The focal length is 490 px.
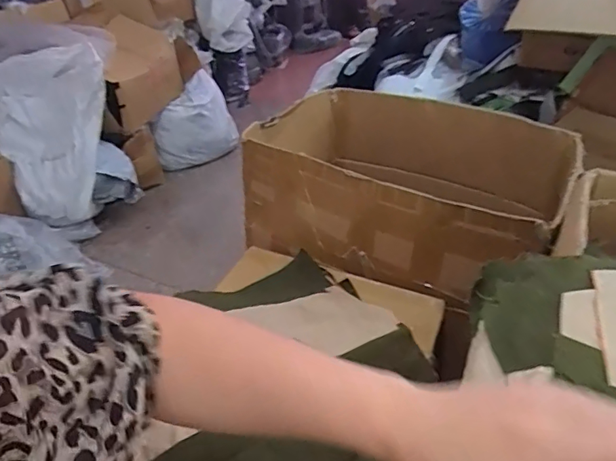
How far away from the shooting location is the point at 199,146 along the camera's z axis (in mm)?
2637

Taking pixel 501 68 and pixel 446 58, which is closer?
pixel 501 68

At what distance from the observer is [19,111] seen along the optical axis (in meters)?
1.958

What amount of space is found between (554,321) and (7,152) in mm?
2074

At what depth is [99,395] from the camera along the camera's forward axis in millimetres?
288

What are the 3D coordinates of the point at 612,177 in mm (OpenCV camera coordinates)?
(465, -82, 749)

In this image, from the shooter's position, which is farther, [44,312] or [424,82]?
[424,82]

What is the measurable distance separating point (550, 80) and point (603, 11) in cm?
25.5

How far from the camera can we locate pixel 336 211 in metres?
0.943

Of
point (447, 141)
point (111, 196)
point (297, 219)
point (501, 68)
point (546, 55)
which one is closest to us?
point (297, 219)

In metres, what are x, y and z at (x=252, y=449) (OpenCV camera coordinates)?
(-0.058, 0.231, 0.517)

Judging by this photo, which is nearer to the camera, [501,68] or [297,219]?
[297,219]

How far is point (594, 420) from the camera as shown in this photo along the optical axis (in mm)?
268

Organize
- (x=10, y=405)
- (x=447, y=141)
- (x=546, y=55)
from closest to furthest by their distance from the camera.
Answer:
(x=10, y=405) < (x=447, y=141) < (x=546, y=55)

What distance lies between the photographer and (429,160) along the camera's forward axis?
1380mm

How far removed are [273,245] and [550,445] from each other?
0.852 meters

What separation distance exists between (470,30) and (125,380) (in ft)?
6.402

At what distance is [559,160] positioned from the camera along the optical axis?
1144 millimetres

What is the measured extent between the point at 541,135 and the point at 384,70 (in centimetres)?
112.4

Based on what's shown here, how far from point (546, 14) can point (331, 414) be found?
5.093ft

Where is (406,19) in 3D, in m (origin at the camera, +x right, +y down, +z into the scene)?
(0.448, -0.960, 2.227)

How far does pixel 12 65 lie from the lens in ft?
6.307

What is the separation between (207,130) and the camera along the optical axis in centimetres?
259.5
